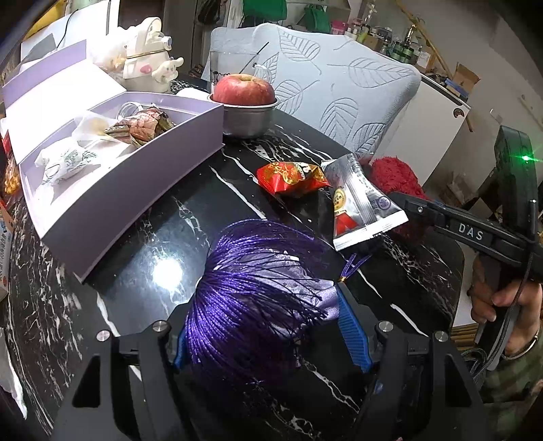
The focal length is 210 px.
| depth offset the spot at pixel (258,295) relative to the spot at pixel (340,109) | -28.8 centimetres. |
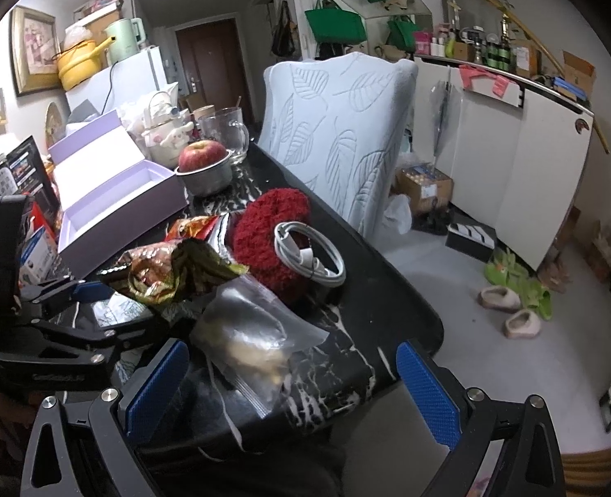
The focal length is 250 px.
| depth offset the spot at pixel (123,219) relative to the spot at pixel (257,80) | -276.7 centimetres. |
